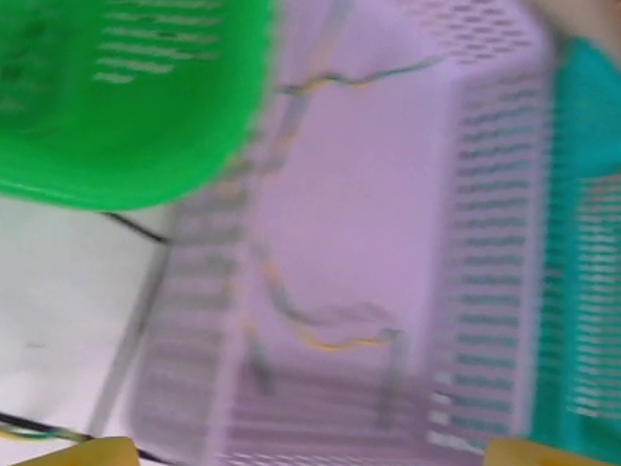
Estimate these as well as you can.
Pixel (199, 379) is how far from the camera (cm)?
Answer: 23 centimeters from the camera.
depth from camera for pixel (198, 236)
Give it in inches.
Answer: I'd estimate 10 inches.
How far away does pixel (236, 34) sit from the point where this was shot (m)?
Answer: 0.22 meters from the camera.
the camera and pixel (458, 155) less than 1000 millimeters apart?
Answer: yep
